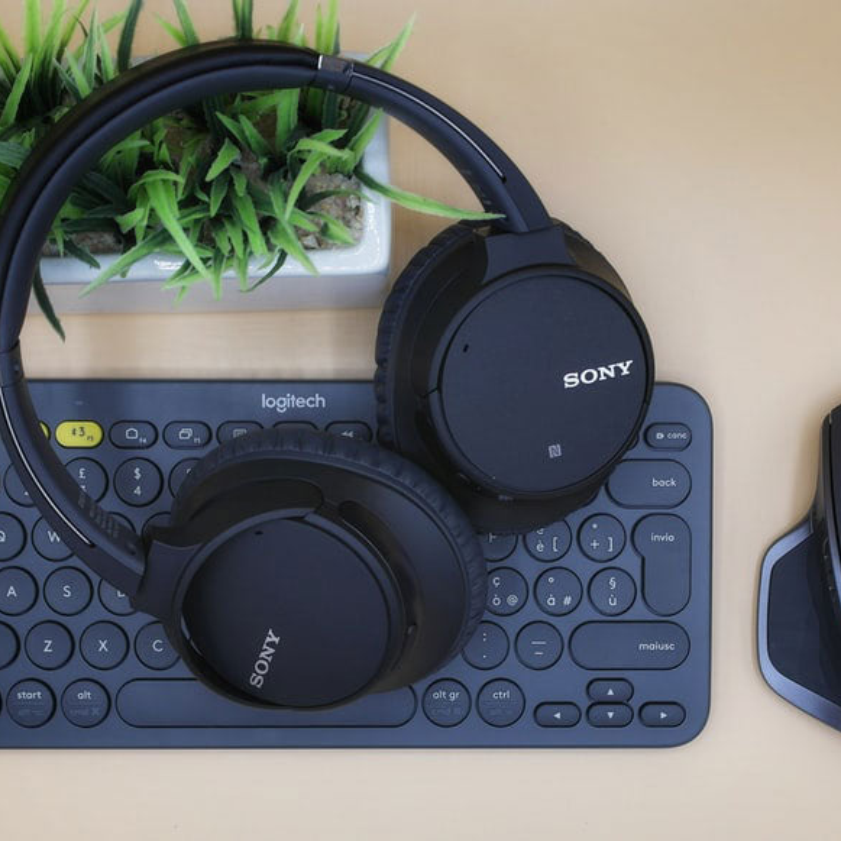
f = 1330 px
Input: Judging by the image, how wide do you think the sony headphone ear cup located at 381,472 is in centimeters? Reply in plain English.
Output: About 8.5 cm.
